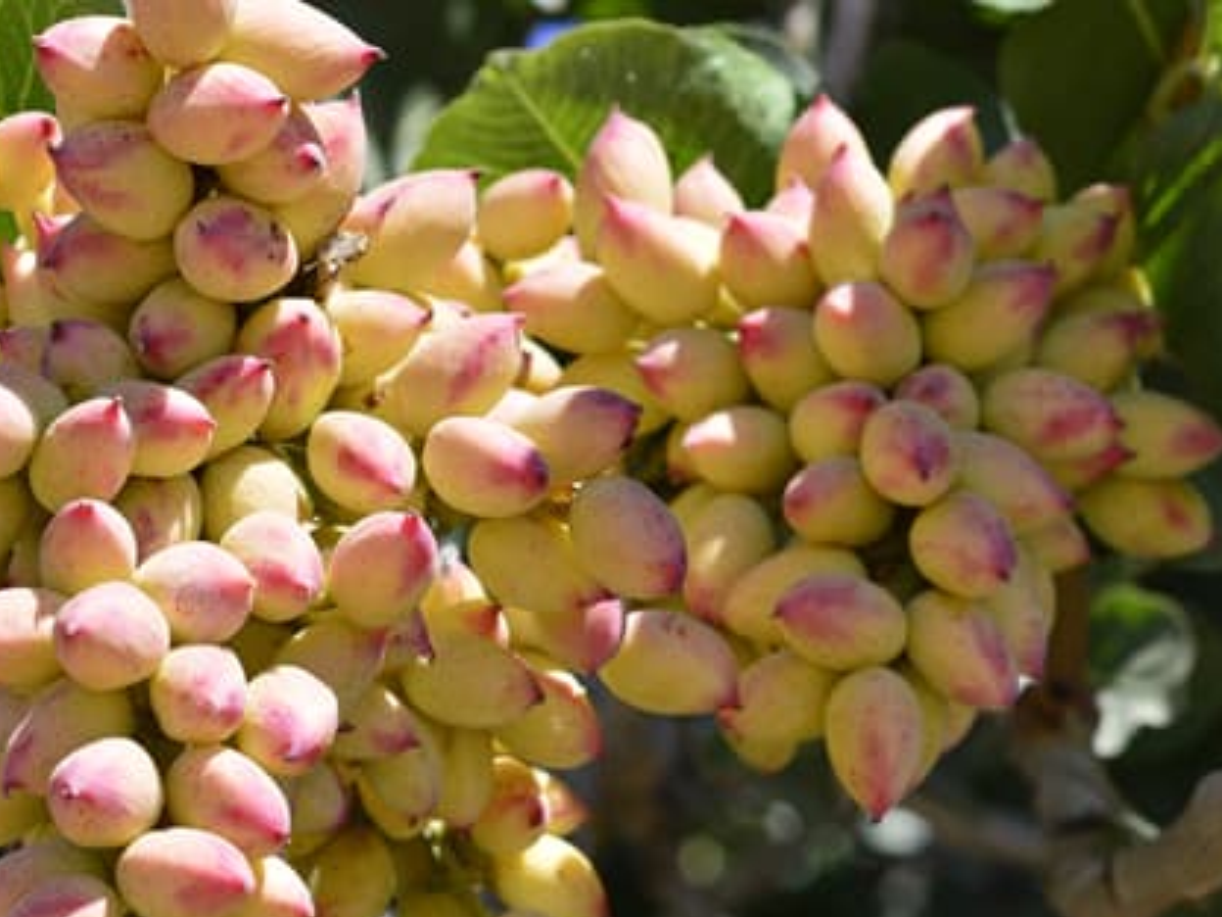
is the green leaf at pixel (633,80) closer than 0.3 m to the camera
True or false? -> false
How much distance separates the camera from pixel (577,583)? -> 0.546 m
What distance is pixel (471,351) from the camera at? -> 0.545 m
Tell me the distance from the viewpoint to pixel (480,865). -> 0.563 m
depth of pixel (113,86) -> 0.534 m
